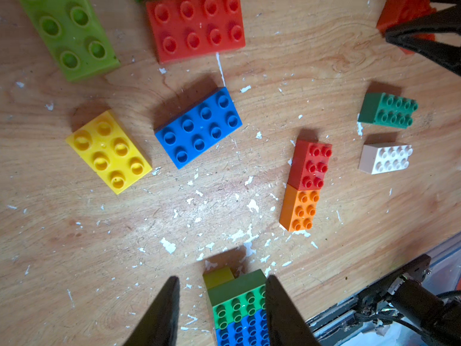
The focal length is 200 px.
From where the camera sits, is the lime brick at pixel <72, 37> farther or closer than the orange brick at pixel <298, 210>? closer
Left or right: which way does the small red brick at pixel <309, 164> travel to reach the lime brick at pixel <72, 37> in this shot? left
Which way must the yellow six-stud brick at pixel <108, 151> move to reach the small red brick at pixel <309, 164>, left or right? right
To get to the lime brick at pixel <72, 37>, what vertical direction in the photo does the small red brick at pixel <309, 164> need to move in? up
